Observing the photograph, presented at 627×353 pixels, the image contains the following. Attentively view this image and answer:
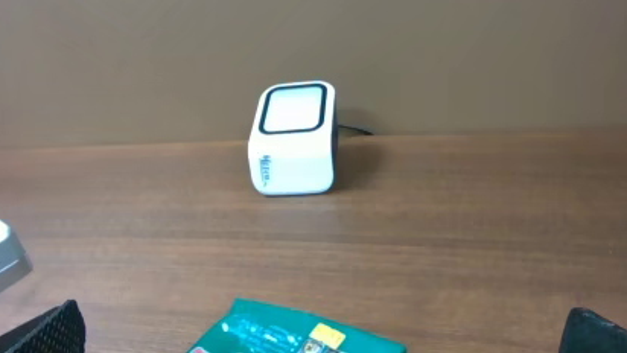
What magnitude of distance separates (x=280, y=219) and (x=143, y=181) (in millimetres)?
224

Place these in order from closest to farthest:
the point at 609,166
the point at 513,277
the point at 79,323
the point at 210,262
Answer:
1. the point at 79,323
2. the point at 513,277
3. the point at 210,262
4. the point at 609,166

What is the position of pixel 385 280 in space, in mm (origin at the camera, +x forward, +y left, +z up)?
(390, -57, -81)

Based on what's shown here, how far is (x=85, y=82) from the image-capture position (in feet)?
2.327

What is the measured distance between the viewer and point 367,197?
50.5 centimetres

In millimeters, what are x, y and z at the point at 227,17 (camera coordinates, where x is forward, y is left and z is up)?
(610, 107, 199)

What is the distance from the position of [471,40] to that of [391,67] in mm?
97

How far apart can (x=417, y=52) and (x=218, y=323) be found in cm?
38.7

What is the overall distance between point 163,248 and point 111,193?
0.167 m

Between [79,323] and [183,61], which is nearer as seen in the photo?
[79,323]

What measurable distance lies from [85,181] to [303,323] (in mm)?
436

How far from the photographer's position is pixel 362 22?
22.59 inches

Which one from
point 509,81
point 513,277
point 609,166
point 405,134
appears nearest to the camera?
point 513,277

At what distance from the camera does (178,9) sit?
0.621m

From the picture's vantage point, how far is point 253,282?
1.354 ft

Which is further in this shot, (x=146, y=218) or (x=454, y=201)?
(x=146, y=218)

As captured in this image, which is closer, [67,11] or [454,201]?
[454,201]

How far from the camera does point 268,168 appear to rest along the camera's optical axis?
52.0 cm

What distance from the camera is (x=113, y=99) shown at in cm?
71.3

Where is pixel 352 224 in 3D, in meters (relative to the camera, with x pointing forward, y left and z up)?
(0.467, -0.037, -0.045)

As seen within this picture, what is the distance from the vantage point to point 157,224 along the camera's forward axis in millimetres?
519

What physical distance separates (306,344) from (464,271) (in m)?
0.143

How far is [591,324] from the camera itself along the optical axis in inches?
3.37
